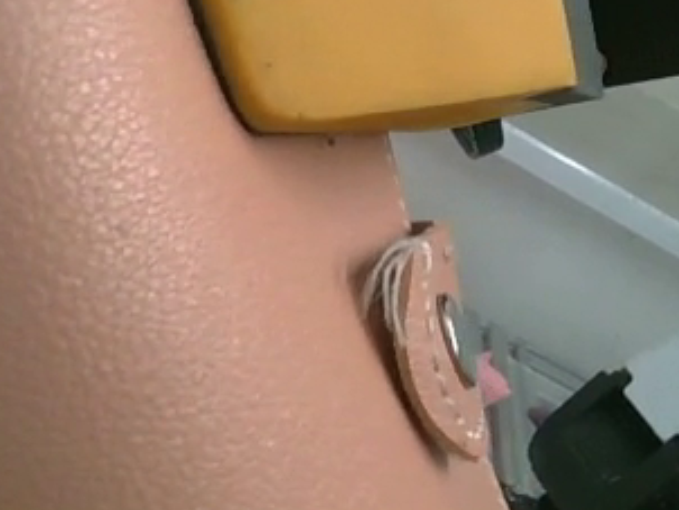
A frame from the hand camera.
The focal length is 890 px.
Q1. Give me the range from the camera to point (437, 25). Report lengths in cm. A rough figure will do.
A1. 8 cm

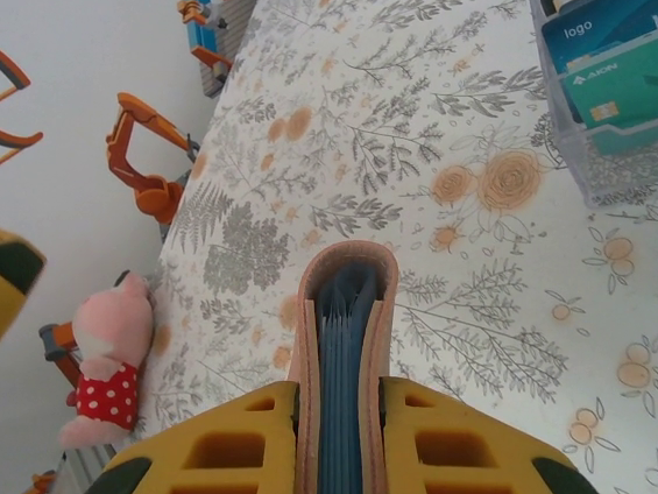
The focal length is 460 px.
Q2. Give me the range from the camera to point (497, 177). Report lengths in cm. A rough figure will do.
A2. 29 cm

